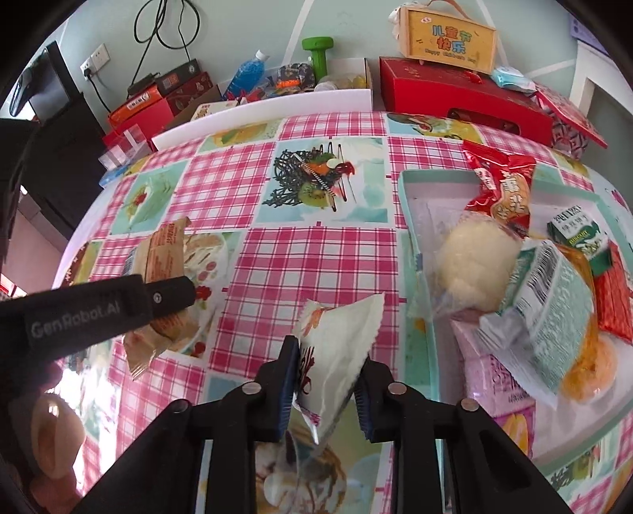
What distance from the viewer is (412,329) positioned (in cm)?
14.3

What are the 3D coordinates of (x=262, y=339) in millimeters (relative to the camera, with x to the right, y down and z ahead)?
(-38, 40, 154)

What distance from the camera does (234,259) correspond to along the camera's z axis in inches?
7.42

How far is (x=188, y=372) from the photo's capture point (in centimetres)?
14.8

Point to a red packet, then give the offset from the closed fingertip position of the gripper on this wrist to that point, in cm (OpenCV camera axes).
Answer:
[503, 185], offset (12.7, -10.2, -0.3)

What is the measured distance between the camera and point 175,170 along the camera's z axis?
0.875ft

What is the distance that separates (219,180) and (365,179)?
159mm

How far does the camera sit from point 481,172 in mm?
135

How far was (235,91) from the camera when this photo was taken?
43.0cm

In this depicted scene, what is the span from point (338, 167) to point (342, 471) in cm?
24.5

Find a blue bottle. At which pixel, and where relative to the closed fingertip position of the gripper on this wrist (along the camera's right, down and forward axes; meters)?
(247, 75), offset (-0.172, -0.514, 0.272)

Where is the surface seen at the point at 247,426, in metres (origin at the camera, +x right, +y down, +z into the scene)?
(-0.020, 0.041, 0.056)

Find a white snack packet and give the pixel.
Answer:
(340, 328)

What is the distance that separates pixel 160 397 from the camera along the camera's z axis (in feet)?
0.459

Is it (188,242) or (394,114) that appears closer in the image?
(188,242)

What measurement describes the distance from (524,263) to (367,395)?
3.89 inches

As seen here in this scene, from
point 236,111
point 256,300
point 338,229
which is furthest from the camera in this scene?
point 236,111

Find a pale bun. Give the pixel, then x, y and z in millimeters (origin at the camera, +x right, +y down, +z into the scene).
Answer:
(474, 257), at (83, -12, 112)

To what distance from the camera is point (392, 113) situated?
244 millimetres

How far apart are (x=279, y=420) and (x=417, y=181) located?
19.0 cm

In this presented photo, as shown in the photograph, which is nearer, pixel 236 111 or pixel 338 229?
pixel 338 229

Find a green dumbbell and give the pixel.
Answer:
[318, 55]

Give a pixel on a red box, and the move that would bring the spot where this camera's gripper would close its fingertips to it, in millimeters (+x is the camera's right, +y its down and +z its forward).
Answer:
[463, 103], offset (229, -321, 136)
